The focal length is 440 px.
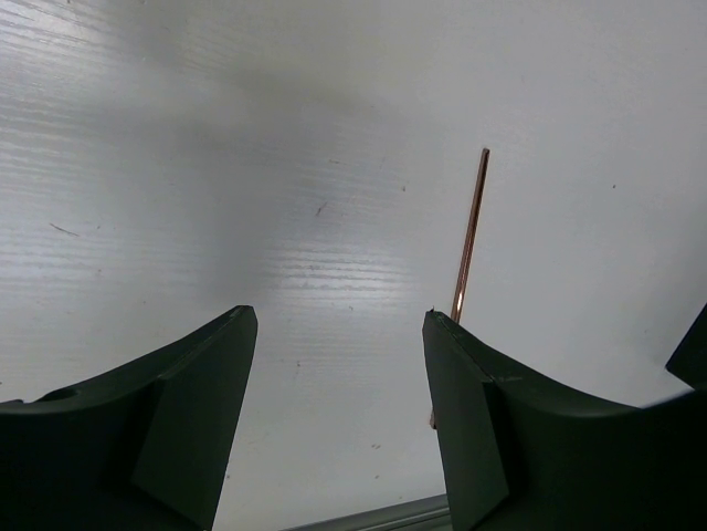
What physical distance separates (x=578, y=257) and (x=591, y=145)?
9.0 cm

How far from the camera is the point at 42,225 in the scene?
0.592ft

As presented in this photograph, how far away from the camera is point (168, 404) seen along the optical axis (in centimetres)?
8.2

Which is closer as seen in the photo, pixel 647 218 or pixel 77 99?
pixel 77 99

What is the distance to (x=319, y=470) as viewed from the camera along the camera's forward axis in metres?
0.33

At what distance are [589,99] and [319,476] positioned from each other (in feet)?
1.06

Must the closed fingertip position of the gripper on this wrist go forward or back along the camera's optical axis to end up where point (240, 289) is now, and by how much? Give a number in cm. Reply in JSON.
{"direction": "forward", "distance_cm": 8.2}

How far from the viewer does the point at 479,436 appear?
0.08 metres

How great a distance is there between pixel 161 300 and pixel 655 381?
1.809 ft

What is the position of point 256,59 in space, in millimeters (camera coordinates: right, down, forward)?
(-41, -90, 184)

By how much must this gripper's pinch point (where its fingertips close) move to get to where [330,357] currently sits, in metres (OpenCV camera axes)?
(-0.009, 0.040, 0.131)

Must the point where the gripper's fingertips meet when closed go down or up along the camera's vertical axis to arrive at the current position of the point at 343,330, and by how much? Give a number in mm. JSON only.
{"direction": "down", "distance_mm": 21}

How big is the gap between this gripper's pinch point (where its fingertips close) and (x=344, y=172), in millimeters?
101

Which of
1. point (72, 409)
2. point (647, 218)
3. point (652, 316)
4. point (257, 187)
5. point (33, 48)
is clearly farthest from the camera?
point (652, 316)

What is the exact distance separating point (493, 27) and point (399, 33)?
5.4cm

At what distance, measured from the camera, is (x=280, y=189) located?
21.5 cm

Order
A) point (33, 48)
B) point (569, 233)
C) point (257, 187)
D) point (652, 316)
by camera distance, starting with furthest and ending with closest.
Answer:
point (652, 316) > point (569, 233) > point (257, 187) > point (33, 48)

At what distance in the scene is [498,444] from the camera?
0.240ft

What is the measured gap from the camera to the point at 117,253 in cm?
19.8

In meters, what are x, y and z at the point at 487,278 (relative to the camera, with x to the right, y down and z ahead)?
(0.095, 0.006, 0.306)

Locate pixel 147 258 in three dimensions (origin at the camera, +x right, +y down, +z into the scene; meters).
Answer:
(-0.098, -0.005, 0.205)

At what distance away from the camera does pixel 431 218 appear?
261 mm

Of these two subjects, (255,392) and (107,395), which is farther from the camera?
(255,392)

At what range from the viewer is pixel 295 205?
0.22m

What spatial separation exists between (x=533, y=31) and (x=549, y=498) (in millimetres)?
243

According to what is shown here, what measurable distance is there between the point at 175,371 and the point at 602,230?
33.9 centimetres

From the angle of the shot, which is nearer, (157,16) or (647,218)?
(157,16)
